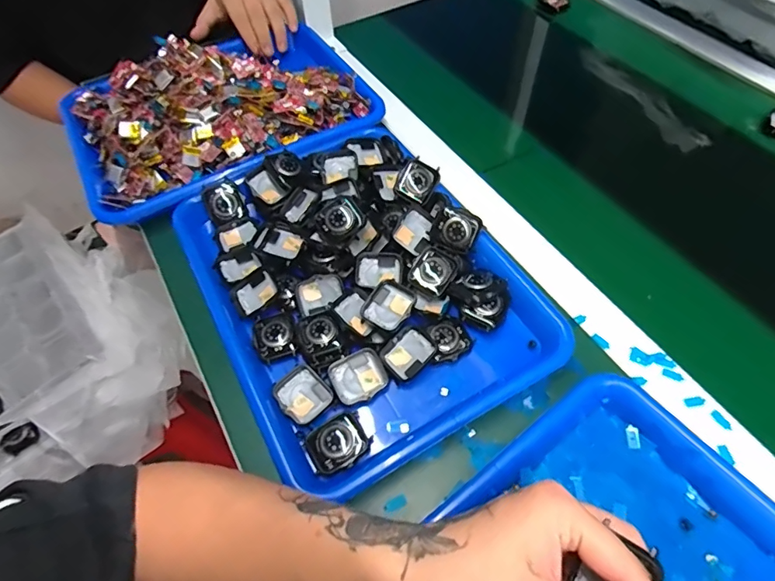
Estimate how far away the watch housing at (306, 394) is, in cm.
37.5
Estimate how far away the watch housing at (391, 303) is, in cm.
40.8
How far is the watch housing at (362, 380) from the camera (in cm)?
37.9
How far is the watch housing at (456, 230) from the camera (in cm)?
43.1
